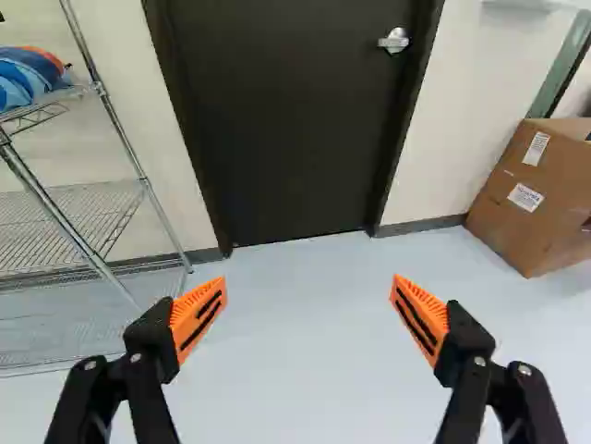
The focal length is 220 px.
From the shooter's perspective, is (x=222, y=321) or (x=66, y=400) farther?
(x=222, y=321)

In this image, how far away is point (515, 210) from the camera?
127.2cm

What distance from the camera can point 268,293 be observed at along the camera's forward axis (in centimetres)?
114.9

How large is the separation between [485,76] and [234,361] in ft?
5.56

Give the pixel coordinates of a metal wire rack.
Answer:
[142,180]

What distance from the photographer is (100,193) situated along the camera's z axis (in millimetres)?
1000

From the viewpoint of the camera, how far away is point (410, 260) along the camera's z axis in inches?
53.21

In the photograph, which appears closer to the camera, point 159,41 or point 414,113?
point 159,41

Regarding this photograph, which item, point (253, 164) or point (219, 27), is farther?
point (253, 164)

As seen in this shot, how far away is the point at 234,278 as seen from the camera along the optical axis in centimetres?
122.4

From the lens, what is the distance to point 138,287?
3.838 feet

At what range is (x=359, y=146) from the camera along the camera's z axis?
3.798 feet

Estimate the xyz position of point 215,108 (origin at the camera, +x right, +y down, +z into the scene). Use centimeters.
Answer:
(-36.7, -52.0, 93.5)

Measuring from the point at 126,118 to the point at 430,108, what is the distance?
1.33 m

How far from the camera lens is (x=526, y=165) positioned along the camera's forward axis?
118.5 centimetres

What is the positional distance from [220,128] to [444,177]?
4.278 ft

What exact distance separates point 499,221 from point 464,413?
5.773 feet

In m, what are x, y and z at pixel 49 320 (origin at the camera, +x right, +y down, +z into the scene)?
(-1.191, 0.419, 1.008)
